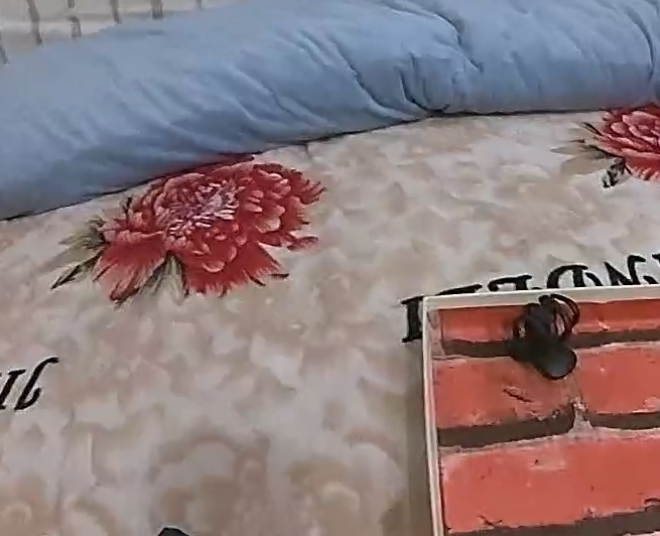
> Pick the nearer of the spot at pixel (x=557, y=516) and the spot at pixel (x=259, y=249). Answer in a sentence.
Pretty sure it's the spot at pixel (x=557, y=516).
> Pick the nearer of the spot at pixel (x=70, y=514) and the spot at pixel (x=33, y=301). Answer in a sentence.
Pretty sure it's the spot at pixel (x=70, y=514).
> Pick the nearer of the spot at pixel (x=228, y=535) and the spot at pixel (x=299, y=388). Answer in a sentence.
Pretty sure it's the spot at pixel (x=228, y=535).
> What depth would a depth sensor at the camera report for the spot at pixel (x=488, y=494)? Answer in a sentence.
The depth is 336 mm.
